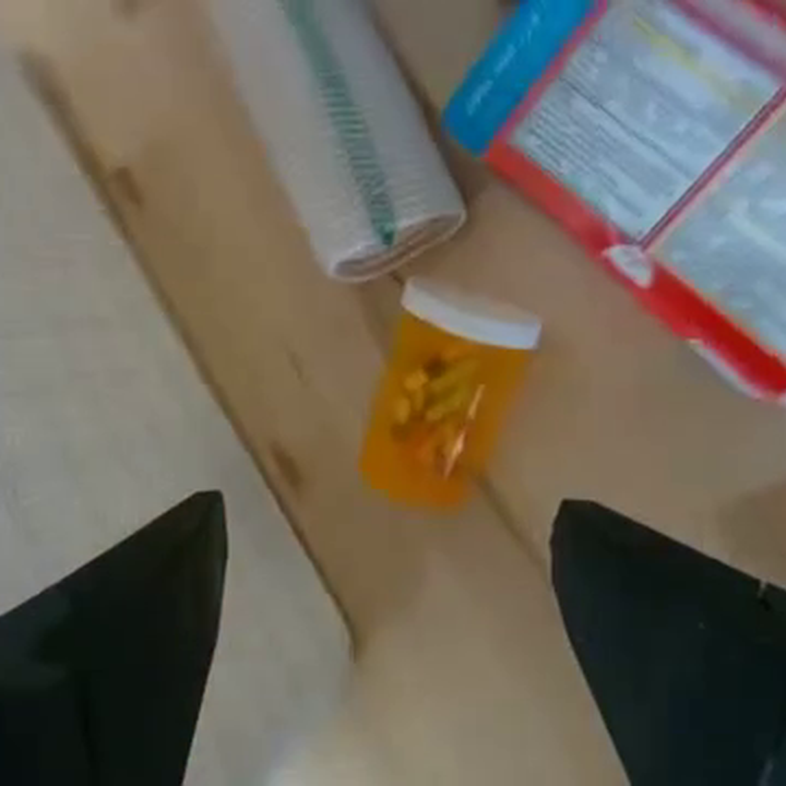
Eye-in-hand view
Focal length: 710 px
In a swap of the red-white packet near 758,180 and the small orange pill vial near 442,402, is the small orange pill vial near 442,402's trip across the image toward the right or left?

right

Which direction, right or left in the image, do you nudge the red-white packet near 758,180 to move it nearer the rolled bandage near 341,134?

left

